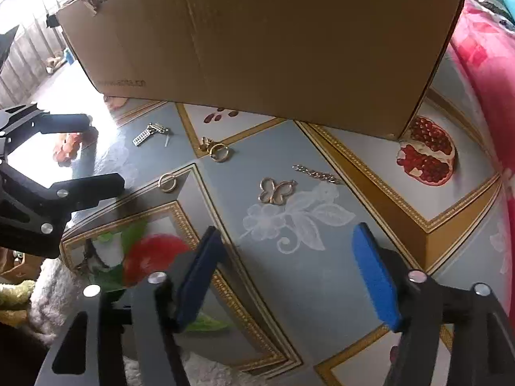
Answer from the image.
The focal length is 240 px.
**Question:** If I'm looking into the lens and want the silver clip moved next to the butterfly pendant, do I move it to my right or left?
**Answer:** left

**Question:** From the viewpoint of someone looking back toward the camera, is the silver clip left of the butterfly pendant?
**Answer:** no

